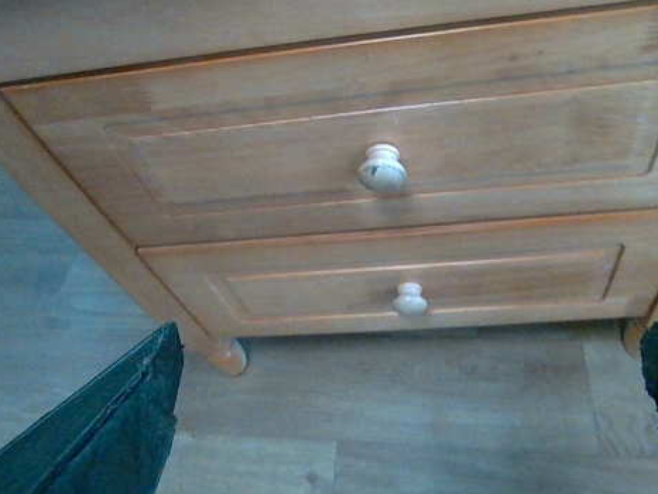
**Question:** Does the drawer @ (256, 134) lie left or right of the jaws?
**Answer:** Left, I think.

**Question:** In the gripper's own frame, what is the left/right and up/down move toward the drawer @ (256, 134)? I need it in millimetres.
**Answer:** Move 60 millimetres to the left and 43 millimetres down.

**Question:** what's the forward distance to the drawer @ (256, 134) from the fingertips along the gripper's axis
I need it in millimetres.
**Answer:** Estimated 198 millimetres.

